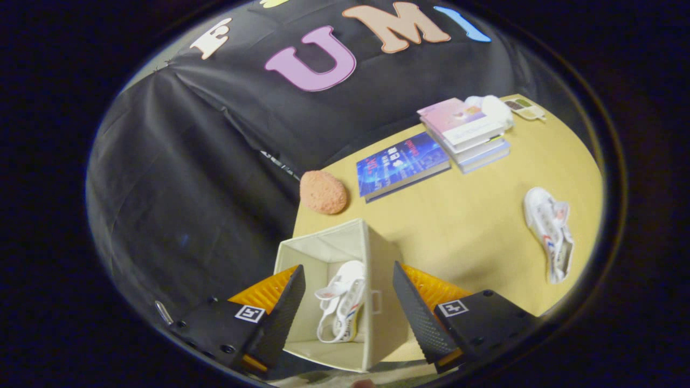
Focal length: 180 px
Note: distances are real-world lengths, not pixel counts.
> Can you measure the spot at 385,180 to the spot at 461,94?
About 0.614 m
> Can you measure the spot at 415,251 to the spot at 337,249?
About 0.162 m
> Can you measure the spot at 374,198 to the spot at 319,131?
About 0.453 m
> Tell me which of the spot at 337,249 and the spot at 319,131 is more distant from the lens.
The spot at 319,131
